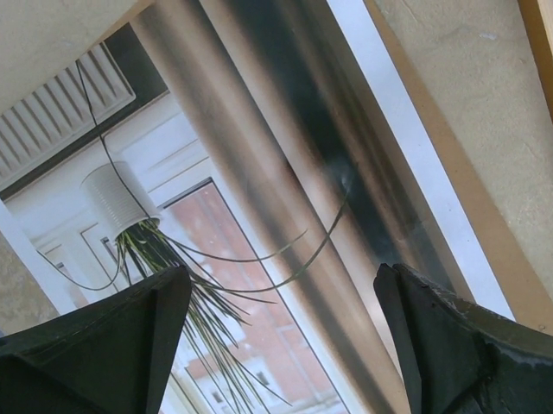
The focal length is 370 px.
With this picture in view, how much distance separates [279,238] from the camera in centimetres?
24.6

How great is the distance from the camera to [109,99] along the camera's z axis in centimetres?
25.1

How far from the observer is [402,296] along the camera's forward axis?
0.431 feet

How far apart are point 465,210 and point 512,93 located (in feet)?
0.230

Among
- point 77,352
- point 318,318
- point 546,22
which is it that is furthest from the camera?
point 318,318

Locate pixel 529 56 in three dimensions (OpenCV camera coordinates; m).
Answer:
(0.137, -0.082, 0.189)

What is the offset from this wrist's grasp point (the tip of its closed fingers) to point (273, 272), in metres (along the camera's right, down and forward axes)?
(-0.006, 0.018, 0.105)

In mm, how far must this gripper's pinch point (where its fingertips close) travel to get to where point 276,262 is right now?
103

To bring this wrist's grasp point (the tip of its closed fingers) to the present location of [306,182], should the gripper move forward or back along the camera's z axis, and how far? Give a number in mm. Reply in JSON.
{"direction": "forward", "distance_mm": 84}

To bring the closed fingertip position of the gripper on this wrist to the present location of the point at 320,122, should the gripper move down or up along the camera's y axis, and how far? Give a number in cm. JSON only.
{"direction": "up", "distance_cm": 7.7}

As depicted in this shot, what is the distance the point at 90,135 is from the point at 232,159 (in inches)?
3.96

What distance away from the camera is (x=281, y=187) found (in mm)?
237

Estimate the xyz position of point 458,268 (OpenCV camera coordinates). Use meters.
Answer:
(0.114, 0.039, 0.223)

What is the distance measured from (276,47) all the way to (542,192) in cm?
17.7

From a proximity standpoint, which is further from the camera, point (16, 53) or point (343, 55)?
point (16, 53)

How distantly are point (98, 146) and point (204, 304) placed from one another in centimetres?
13.0

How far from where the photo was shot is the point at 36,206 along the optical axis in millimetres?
284

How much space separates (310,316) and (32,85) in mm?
245

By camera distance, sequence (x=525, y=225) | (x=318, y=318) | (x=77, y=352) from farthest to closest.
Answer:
(x=318, y=318) → (x=525, y=225) → (x=77, y=352)

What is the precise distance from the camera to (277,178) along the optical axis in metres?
0.235

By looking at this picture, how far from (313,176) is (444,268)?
101mm

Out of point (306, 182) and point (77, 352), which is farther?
point (306, 182)

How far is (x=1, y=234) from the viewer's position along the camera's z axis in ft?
0.980

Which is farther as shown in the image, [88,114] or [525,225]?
[88,114]

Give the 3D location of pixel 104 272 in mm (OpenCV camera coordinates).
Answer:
(-127, 48, 283)

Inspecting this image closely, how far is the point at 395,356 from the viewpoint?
247mm

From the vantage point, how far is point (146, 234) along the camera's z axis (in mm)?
267
